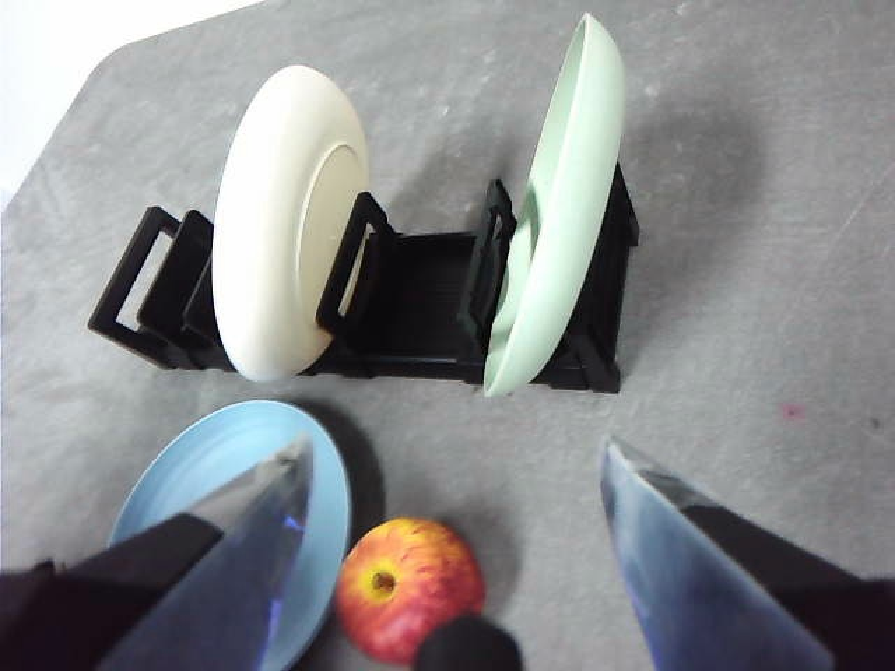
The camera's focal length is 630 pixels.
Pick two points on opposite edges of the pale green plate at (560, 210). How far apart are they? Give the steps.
Real span ~ 16.4 cm
Edges: (511, 392), (611, 37)
Span in pixels = sqrt((611 - 511)**2 + (392 - 37)**2) = 369 px
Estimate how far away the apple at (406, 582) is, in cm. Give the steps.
Real span ~ 7.2 cm
Edges: (343, 629), (463, 542)
Span in pixels = sqrt((463 - 343)**2 + (629 - 542)**2) = 148 px
Depth = focal length * real span / span in pixels = 630 * 7.2 / 148 = 30.6 cm
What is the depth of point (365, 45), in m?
0.662
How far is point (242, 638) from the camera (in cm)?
8.5
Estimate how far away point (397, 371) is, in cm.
43.9
